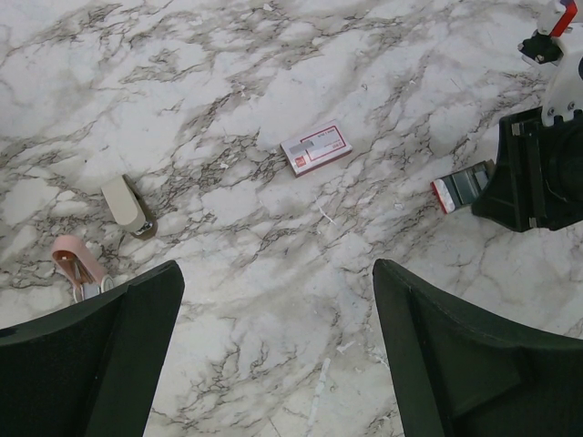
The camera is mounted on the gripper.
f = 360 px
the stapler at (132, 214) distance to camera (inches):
12.5
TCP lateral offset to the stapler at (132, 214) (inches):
left by 5.4
